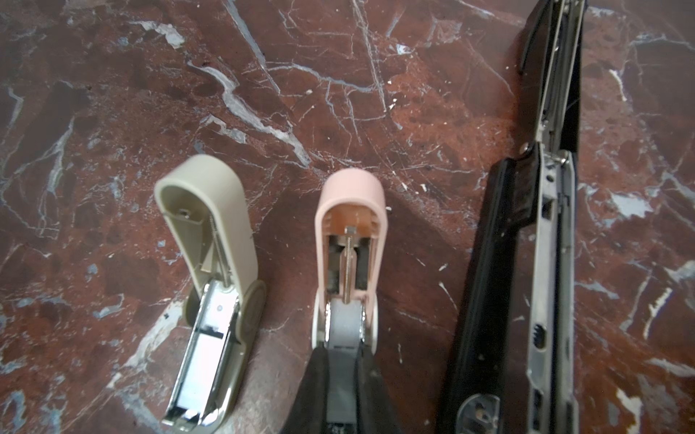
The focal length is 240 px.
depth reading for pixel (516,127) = 16 centimetres
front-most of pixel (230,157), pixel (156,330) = pixel (156,330)
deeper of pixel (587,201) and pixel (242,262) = pixel (587,201)
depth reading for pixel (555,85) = 14 centimetres
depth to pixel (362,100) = 17 centimetres
